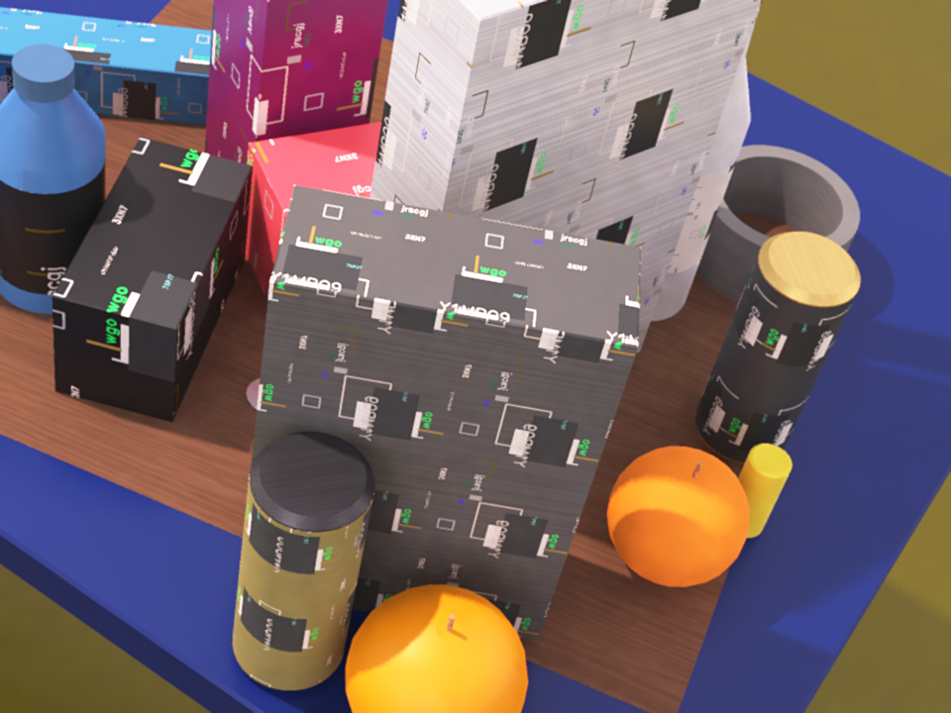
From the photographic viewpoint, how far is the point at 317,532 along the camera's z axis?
0.69 meters

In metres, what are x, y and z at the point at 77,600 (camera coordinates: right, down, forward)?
(-0.193, 0.119, 0.819)

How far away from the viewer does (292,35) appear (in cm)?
89.7

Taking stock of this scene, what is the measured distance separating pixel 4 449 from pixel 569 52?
355 millimetres

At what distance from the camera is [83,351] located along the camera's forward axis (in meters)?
0.86

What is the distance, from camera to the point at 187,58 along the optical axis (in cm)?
102.7

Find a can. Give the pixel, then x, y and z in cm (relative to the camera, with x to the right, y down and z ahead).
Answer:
[777, 343], at (15.4, -0.7, 85.8)

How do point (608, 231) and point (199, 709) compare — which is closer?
point (608, 231)

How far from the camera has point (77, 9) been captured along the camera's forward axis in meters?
1.11

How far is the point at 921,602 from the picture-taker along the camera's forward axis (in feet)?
6.03

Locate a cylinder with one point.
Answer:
(763, 482)

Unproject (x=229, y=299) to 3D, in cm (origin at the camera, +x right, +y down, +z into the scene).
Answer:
(-13.9, -3.2, 95.3)

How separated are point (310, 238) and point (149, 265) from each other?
19.9cm

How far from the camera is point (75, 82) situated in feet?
3.35

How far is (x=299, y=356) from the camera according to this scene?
696 millimetres

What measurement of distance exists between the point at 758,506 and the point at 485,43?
31.0 centimetres

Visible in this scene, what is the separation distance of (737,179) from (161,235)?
372mm

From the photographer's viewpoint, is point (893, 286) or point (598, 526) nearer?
point (598, 526)

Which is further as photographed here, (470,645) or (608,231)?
(608,231)
